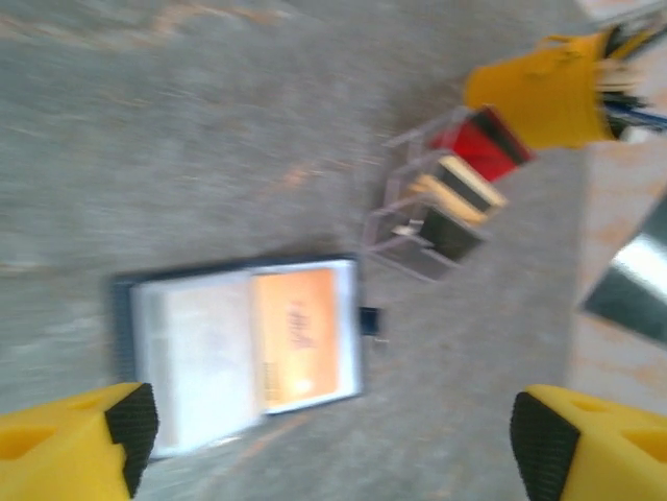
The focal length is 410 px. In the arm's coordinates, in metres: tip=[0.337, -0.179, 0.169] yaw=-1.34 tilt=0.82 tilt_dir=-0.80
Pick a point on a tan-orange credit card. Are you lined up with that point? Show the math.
Tan-orange credit card: pixel (295, 303)
Spot straight below the gripper: (130, 307)
Gap right in the picture ≈ 0.094 m
Gap up in the picture ≈ -0.009 m
Picture right, in the arm's axes = (cos(yaw), sin(yaw)) = (cos(-1.34), sin(-1.34)) = (0.229, -0.973)
Picture up, in the arm's axes = (-sin(yaw), cos(yaw)) = (0.973, 0.229)
Move = gap right × picture right + gap up × picture up = 0.094 × (0.229, -0.973) + (-0.009) × (0.973, 0.229) = (0.013, -0.094) m
Goal = tip + move = (0.337, -0.179) + (0.013, -0.094) = (0.350, -0.273) m
Length of the move = √(0.013² + (-0.094)²) = 0.095 m
Lined up (within 0.02 m)? 0.095 ≥ 0.02, so no
